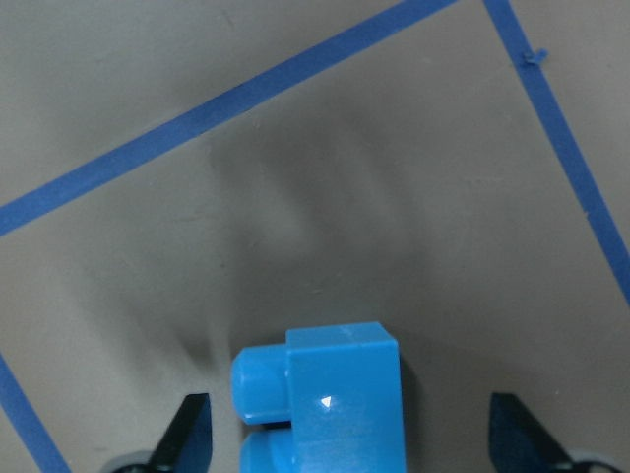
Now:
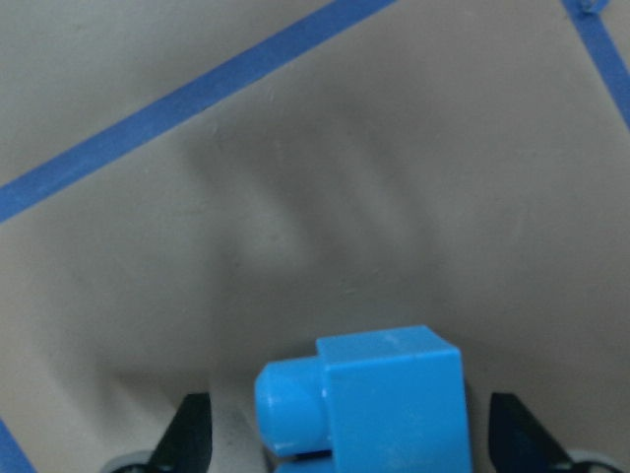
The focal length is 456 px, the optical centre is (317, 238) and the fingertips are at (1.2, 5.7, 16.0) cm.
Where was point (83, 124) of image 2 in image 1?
[118, 133]
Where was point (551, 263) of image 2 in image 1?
[488, 274]
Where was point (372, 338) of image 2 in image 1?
[332, 330]
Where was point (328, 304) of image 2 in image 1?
[299, 301]
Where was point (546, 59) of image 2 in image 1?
[492, 101]
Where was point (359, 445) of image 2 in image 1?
[312, 417]
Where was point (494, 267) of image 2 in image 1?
[439, 275]
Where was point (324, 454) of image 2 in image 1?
[285, 425]
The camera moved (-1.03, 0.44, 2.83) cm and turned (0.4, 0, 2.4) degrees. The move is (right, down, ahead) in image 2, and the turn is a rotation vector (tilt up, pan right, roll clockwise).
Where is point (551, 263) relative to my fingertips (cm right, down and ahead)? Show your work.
Same point in image 1: (488, 274)
Lens distortion: small
With the camera's turn undone = (488, 274) rotated by (-0.4, 0, -2.4) degrees = (490, 270)
Disparity in x = 490 - 551 = -61 px
Pixels from centre = 490 - 317 = 173 px
Depth = (focal length * move right - pixels from centre * move ahead) / disparity = (456 * (-1.03) - 173 * 2.83) / (-61) = (-469.68 - 489.59) / (-61) = -959.27 / (-61) = 15.7 cm
Right of the camera = (x - centre x) * depth / focal length = (551 - 317) * 15.7 / 456 = 8.1 cm
Down from the camera = (y - centre y) * depth / focal length = (263 - 238) * 15.7 / 456 = 0.9 cm
From the fingertips = (right, down, depth) - fingertips = (8.1, 0.9, 15.7) - (1.2, 5.7, 16.0) = (6.9, -4.8, -0.3) cm
If I closed now, would that point be between the fingertips? no
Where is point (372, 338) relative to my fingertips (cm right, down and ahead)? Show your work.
Same point in image 1: (332, 330)
Lens distortion: small
With the camera's turn undone = (332, 330) rotated by (-0.4, 0, -2.4) degrees = (336, 333)
Disparity in x = 336 - 372 = -36 px
Pixels from centre = 336 - 317 = 19 px
Depth = (focal length * move right - pixels from centre * move ahead) / disparity = (456 * (-1.03) - 19 * 2.83) / (-36) = (-469.68 - 53.77) / (-36) = -523.45 / (-36) = 14.5 cm
Right of the camera = (x - centre x) * depth / focal length = (372 - 317) * 14.5 / 456 = 1.7 cm
Down from the camera = (y - centre y) * depth / focal length = (338 - 238) * 14.5 / 456 = 3.2 cm
From the fingertips = (right, down, depth) - fingertips = (1.7, 3.2, 14.5) - (1.2, 5.7, 16.0) = (0.5, -2.5, -1.5) cm
If I closed now, would that point be between the fingertips? no
